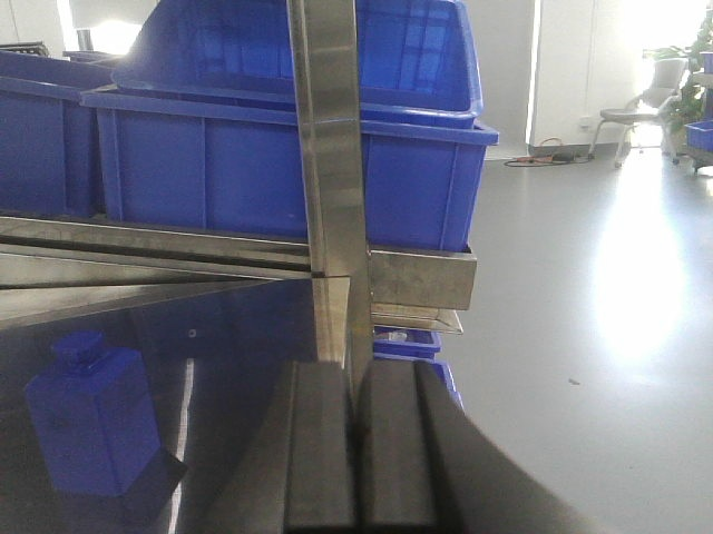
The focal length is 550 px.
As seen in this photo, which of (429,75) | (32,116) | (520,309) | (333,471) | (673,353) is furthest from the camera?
(520,309)

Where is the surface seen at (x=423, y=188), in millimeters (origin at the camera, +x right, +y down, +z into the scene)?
(76, -69, 630)

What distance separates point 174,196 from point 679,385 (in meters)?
1.405

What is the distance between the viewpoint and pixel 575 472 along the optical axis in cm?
120.6

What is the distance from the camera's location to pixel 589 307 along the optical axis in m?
1.889

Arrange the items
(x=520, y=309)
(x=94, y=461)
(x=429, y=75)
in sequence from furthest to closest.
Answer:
(x=520, y=309), (x=429, y=75), (x=94, y=461)

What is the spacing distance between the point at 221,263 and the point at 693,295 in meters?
1.823

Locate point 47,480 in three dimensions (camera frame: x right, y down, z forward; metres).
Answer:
(-0.177, 0.133, 0.316)

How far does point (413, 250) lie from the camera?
0.644 metres

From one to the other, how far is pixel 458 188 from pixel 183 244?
0.322 meters

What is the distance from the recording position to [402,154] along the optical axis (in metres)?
0.617

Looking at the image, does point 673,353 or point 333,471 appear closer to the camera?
point 333,471

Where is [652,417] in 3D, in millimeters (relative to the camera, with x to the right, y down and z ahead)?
(716, 414, 1354)

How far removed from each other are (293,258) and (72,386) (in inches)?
14.07

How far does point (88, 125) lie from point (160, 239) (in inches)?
7.04

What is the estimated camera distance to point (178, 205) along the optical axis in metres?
0.646

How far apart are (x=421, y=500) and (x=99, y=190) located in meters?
0.733

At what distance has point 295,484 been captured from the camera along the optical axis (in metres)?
0.079

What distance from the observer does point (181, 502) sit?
0.296m

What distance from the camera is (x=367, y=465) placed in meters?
0.085

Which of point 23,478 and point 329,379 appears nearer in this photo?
point 329,379

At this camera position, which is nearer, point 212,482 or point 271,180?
point 212,482

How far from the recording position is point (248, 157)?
2.049ft
